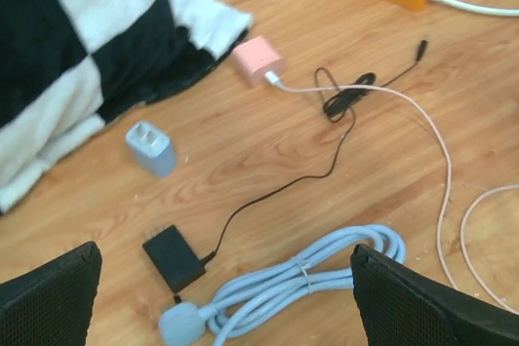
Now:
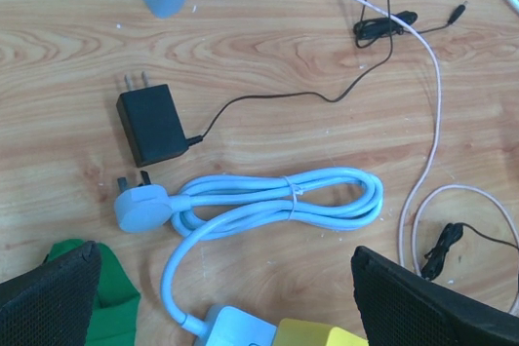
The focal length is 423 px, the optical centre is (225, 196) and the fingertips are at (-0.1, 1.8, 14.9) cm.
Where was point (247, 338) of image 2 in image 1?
out of view
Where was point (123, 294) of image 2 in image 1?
out of view
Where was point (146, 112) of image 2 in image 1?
[164, 251]
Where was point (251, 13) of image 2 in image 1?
[231, 141]
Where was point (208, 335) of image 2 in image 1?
out of view
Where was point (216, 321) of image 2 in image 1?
out of view
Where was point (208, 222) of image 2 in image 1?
[231, 318]
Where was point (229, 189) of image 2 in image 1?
[247, 285]
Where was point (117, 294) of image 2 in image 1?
out of view
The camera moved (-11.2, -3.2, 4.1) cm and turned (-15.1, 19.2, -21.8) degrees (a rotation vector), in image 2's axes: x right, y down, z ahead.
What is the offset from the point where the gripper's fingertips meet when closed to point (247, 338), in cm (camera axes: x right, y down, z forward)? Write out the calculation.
In image 1: out of view, so can't triangulate
Depth by eye ≈ 28.4 cm
Right of the camera = (x − centre x) × depth ÷ focal length = (247 − 225) × 28.4 ÷ 423 = 1.5 cm
Down from the camera = (y − centre y) × depth ÷ focal length = (338 − 196) × 28.4 ÷ 423 = 9.5 cm
From the fingertips = (right, down, depth) − fingertips = (1.5, 9.5, 28.4) − (-0.1, 1.8, 14.9) = (1.6, 7.7, 13.5) cm
Between the fingers? no
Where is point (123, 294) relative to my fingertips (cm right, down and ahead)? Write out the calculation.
In image 1: out of view, so can't triangulate
Depth by eye ≈ 27.3 cm
Right of the camera = (x − centre x) × depth ÷ focal length = (123 − 225) × 27.3 ÷ 423 = -6.6 cm
Down from the camera = (y − centre y) × depth ÷ focal length = (294 − 196) × 27.3 ÷ 423 = 6.3 cm
From the fingertips = (right, down, depth) − fingertips = (-6.6, 6.3, 27.3) − (-0.1, 1.8, 14.9) = (-6.5, 4.5, 12.4) cm
Between the fingers? no
